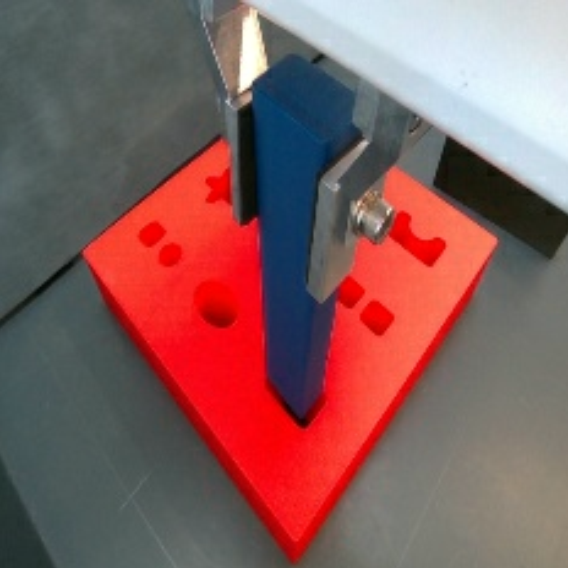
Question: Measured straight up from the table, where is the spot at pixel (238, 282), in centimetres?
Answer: 5.0

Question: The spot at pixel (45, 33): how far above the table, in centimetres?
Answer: 10.8

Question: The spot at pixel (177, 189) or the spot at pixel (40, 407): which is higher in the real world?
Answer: spot at pixel (177, 189)

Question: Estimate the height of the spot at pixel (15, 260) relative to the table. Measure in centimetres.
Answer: 2.3

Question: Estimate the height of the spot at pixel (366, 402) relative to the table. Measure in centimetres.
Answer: 5.0

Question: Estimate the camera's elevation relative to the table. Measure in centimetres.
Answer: 26.4

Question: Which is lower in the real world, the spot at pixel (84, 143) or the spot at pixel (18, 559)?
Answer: spot at pixel (18, 559)

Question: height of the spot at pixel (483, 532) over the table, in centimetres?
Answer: 0.0

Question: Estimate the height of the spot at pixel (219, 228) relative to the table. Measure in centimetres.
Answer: 5.0

